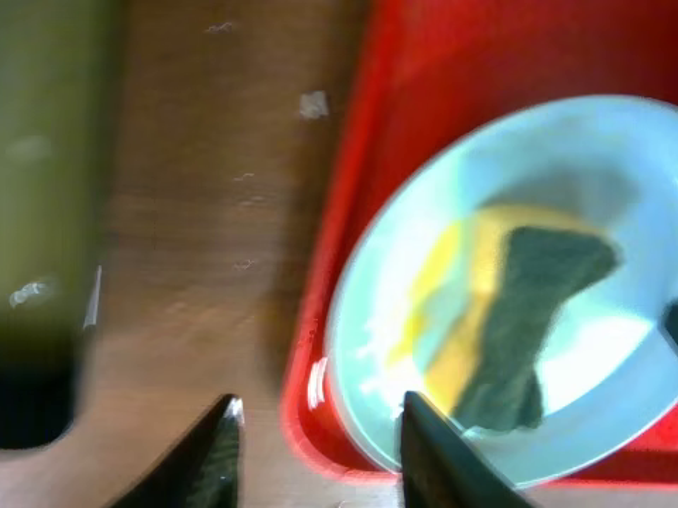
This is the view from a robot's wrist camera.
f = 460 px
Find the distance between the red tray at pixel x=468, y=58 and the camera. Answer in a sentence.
The camera's distance to the red tray comes out to 163 mm.
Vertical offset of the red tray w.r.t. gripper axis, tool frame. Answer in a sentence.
According to the wrist camera, the red tray sits relative to the claw's center line at 64 mm up.
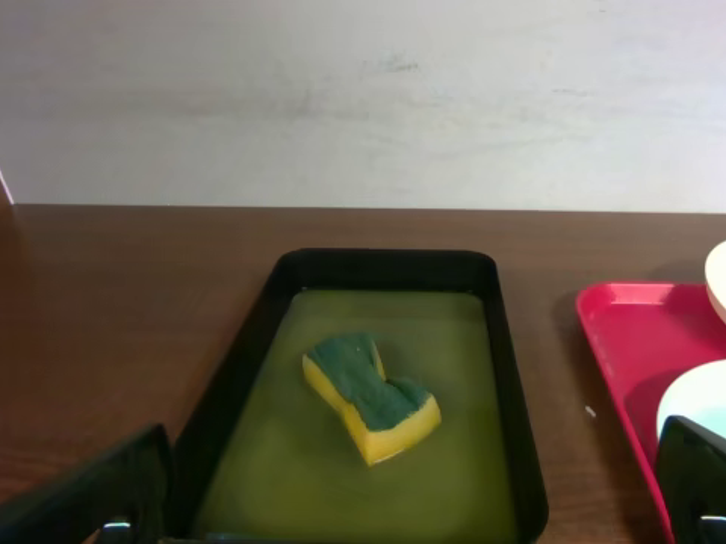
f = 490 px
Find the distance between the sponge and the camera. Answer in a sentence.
The camera's distance to the sponge comes out to 294 mm.
